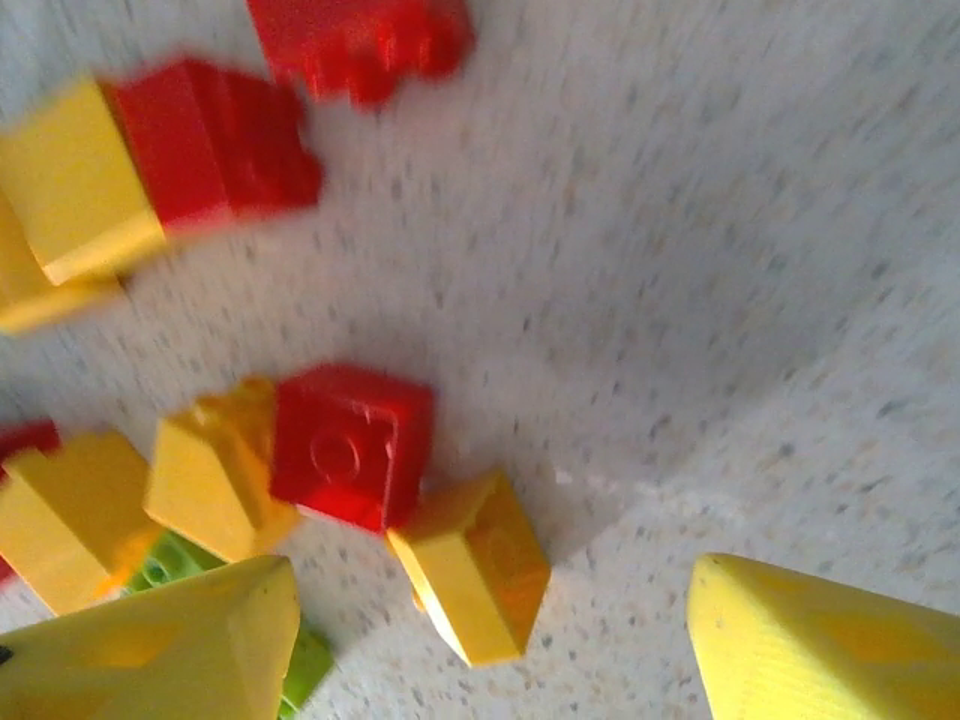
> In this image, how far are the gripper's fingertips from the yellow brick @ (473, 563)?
2.9 cm
